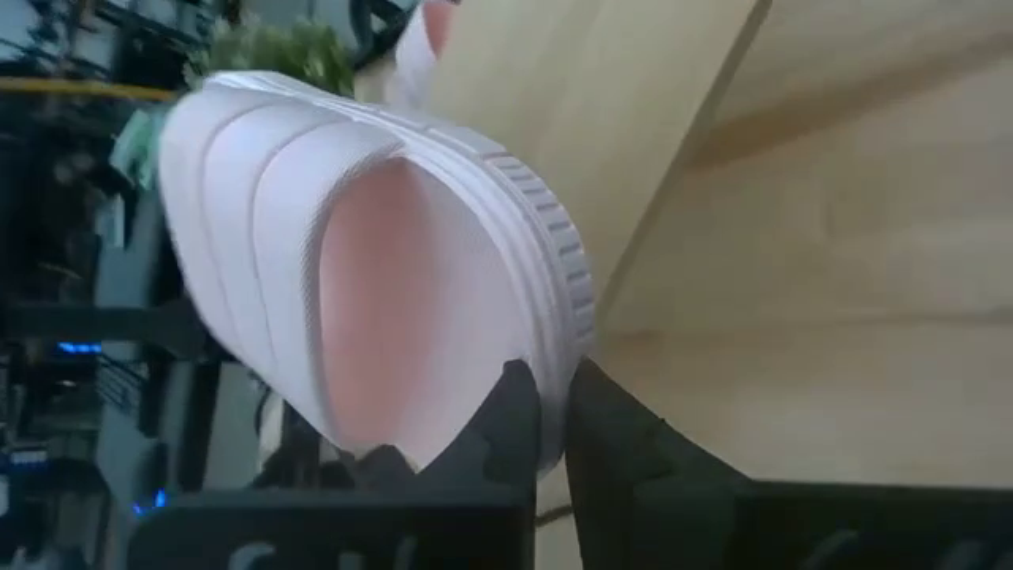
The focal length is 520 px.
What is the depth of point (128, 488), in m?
0.916
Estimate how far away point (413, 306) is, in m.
0.134
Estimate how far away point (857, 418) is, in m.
0.281
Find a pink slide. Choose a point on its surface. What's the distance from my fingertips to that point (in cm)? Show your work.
Where the fingertips would meet: at (551, 377), depth ≈ 10.9 cm
Pink slide: at (377, 243), depth ≈ 13.1 cm
Ahead = object depth - fingertip depth = 13.1 - 10.9 = 2.2 cm
Right of the fingertips ≈ -4.2 cm
Down from the fingertips ≈ -3.0 cm
Distance = √(ahead² + right² + down²) = √(2.2² + (-4.2)² + (-3.0)²) = 5.6 cm
